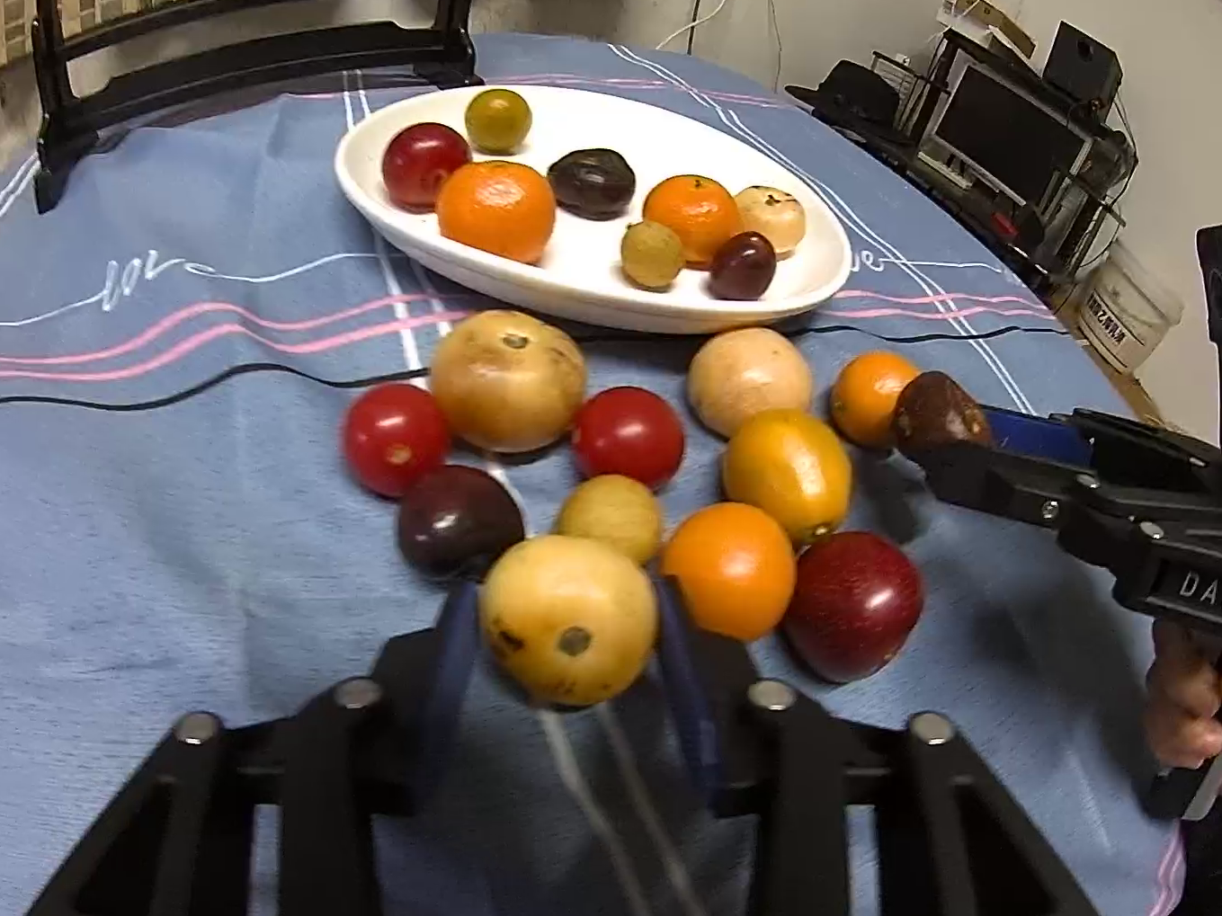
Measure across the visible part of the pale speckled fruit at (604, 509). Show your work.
Actual size ≈ 2.5 cm
Opposite edges: (569, 496), (662, 531)
Size in pixels = √((662 - 569)² + (531 - 496)²) = 99 px
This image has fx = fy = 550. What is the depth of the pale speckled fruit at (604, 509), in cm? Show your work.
Depth = focal length · actual size / size in pixels = 550 · 2.5 / 99 = 13.9 cm
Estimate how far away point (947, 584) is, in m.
0.156
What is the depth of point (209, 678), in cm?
10.1
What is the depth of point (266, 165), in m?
0.251
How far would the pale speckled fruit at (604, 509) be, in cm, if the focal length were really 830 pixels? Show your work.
Depth = focal length · actual size / size in pixels = 830 · 2.5 / 99 = 21.0 cm
